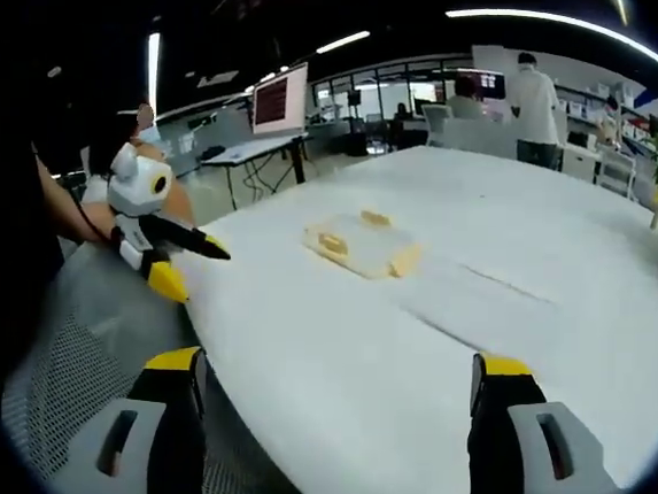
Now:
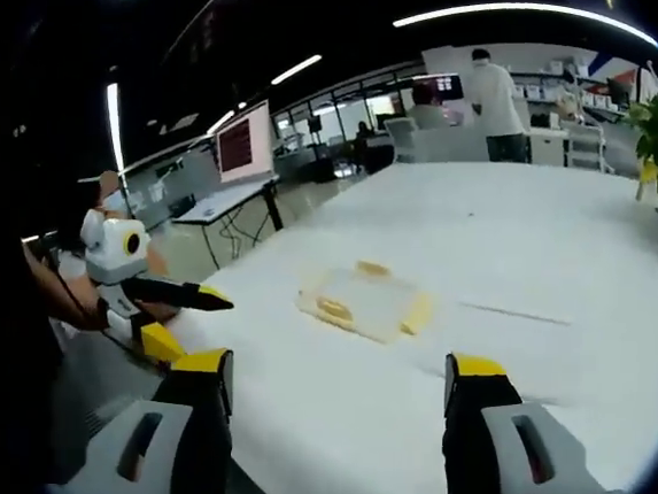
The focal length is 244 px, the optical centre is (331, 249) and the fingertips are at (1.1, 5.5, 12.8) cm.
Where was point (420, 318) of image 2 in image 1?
[408, 265]
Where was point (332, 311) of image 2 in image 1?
[330, 246]
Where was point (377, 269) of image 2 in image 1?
[379, 219]
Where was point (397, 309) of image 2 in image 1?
[390, 254]
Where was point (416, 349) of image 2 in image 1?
[400, 290]
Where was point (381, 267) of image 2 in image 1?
[383, 217]
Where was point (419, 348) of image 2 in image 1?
[403, 290]
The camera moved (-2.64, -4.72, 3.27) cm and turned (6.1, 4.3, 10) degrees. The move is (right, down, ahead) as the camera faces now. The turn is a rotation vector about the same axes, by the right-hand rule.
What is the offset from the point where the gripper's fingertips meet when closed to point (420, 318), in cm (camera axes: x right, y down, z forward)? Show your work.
Same point in image 1: (408, 265)
Lens distortion: too large to triangulate
Estimated depth ~ 28.1 cm
Right of the camera ~ 11.1 cm
Down from the camera ~ 8.7 cm
From the fingertips = (right, down, depth) - fingertips = (11.1, 8.7, 28.1) - (1.1, 5.5, 12.8) = (10.0, 3.2, 15.3) cm
Between the fingers? no
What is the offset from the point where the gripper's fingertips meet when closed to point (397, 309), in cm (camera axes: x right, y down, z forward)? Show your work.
Same point in image 1: (390, 254)
Lens distortion: too large to triangulate
Estimated depth ~ 30.7 cm
Right of the camera ~ 8.8 cm
Down from the camera ~ 8.0 cm
From the fingertips = (right, down, depth) - fingertips = (8.8, 8.0, 30.7) - (1.1, 5.5, 12.8) = (7.7, 2.5, 17.9) cm
Between the fingers? no
